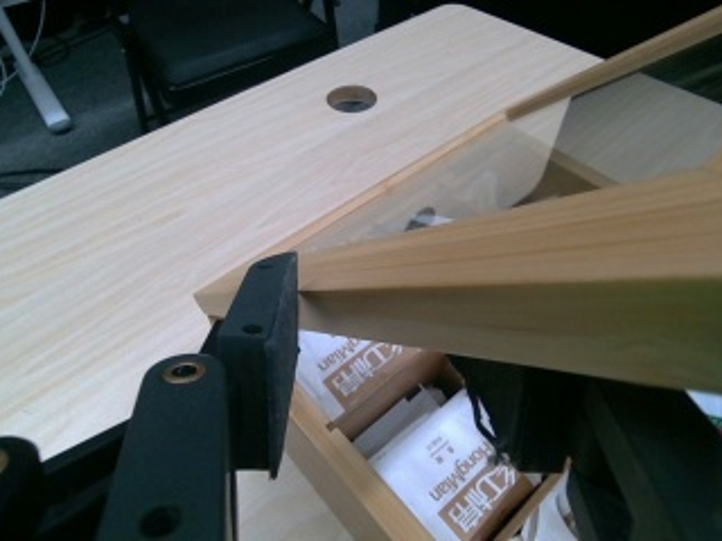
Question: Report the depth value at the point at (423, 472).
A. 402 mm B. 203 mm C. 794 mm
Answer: B

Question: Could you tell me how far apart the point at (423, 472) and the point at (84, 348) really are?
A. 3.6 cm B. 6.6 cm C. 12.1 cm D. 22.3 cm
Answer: D

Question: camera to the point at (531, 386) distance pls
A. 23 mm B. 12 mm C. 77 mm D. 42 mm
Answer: C

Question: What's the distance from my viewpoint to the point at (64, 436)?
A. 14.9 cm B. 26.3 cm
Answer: B

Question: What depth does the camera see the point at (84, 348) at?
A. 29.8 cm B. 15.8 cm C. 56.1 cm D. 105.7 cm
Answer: A

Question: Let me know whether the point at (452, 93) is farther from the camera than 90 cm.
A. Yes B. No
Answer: B

